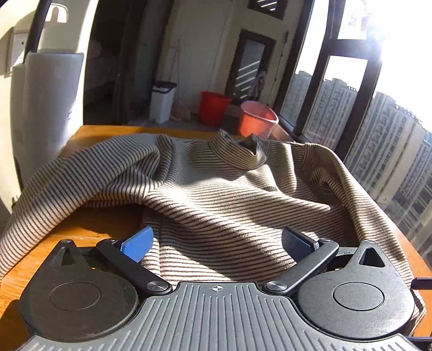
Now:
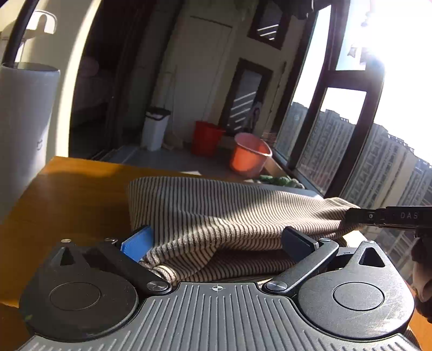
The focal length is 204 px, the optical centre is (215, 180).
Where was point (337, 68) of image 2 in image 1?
[338, 37]
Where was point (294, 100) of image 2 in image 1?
[298, 68]
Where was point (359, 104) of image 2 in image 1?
[361, 72]
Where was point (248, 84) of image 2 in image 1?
[251, 54]
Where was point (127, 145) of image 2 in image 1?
[135, 119]
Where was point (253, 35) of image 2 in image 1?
[254, 6]
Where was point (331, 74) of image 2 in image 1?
[333, 43]
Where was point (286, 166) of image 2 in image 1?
[292, 132]
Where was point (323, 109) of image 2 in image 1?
[328, 78]
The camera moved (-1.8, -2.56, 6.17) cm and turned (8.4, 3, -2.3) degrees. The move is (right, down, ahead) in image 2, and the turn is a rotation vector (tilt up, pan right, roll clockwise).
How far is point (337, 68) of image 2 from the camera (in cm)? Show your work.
Match in image 1: (338, 37)
Lens distortion: too large to triangulate
Estimated depth: about 131.9 cm
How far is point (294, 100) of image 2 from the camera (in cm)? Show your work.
Match in image 1: (298, 68)
Lens distortion: too large to triangulate
Estimated depth: about 210.5 cm
